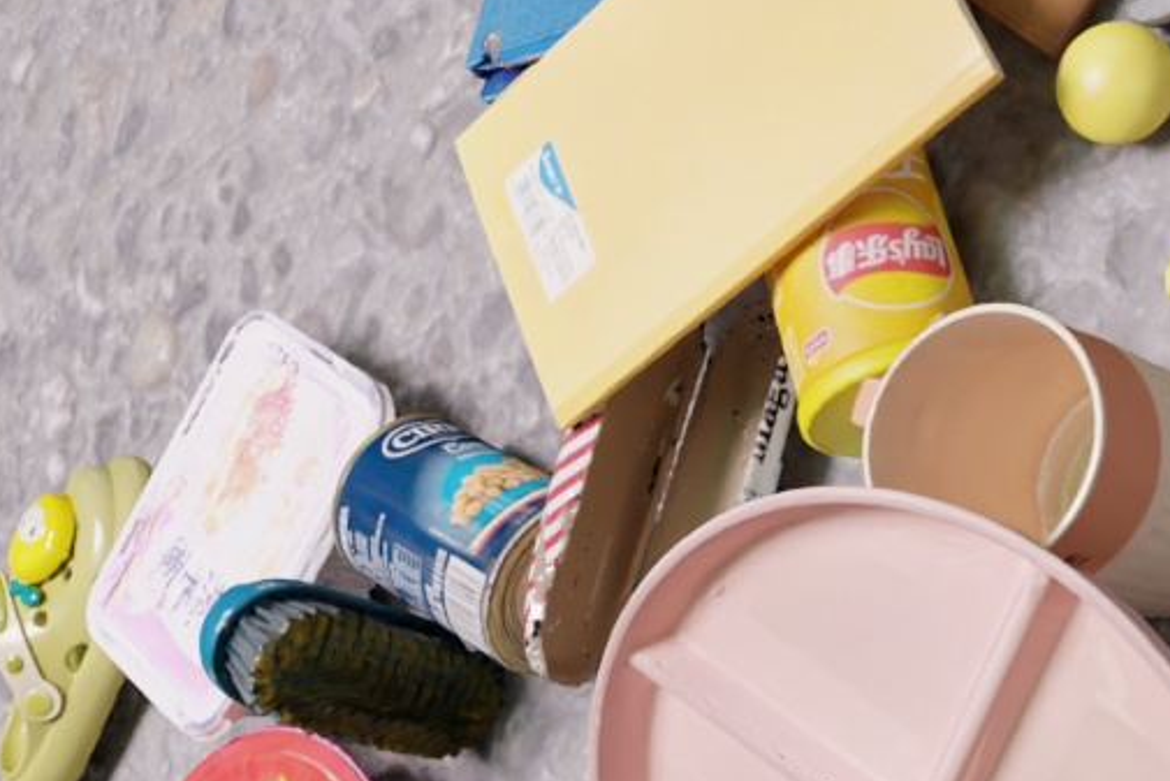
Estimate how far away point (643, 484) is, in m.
0.750
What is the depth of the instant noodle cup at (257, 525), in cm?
95.5
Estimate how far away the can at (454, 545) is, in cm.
85.8
